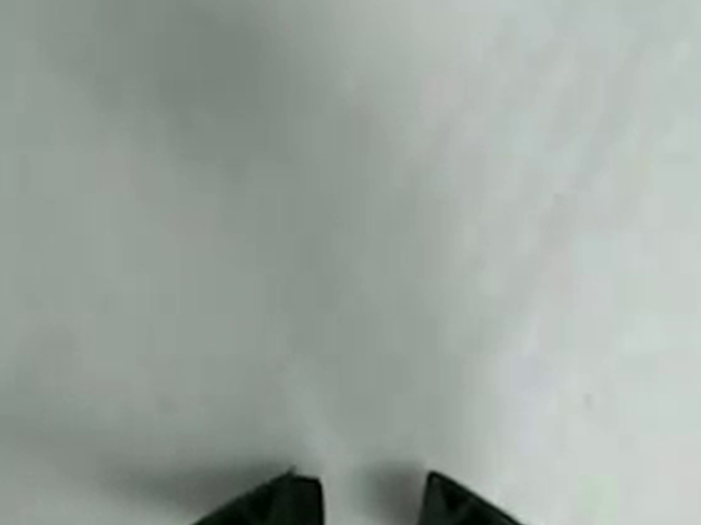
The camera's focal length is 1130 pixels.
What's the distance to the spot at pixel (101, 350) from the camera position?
5.8in
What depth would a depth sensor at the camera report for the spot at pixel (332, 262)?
5.9in
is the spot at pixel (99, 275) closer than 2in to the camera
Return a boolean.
false
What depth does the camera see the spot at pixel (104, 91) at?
5.6in
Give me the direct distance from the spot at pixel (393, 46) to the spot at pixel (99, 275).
1.9in
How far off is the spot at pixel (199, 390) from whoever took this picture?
6.0in
